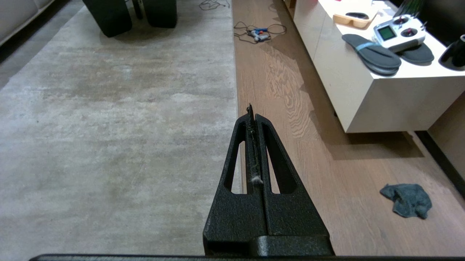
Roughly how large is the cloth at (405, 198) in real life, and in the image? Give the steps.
Physical size ≈ 13.1 cm
Endpoints: (404, 217), (407, 184)
Apparent size = √((407 - 404)² + (217 - 184)²) = 33 px
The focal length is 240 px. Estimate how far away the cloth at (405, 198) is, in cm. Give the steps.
Distance from the camera = focal length · physical size / apparent size = 240 · 13.1 / 33 = 95.3 cm
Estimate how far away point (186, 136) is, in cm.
116.8
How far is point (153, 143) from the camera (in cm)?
113.9
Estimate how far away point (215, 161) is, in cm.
106.7
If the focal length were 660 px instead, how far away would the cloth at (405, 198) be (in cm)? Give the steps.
Distance from the camera = focal length · physical size / apparent size = 660 · 13.1 / 33 = 262.0 cm
